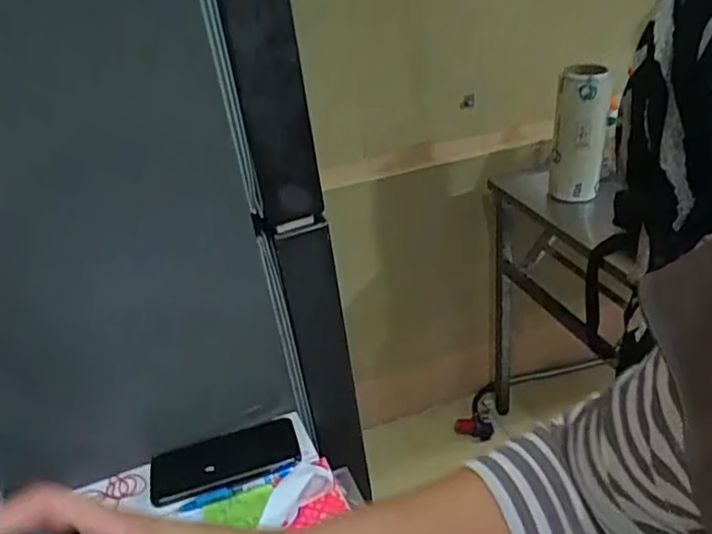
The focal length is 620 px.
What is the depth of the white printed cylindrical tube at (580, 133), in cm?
125.1
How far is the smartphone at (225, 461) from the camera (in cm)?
69.2
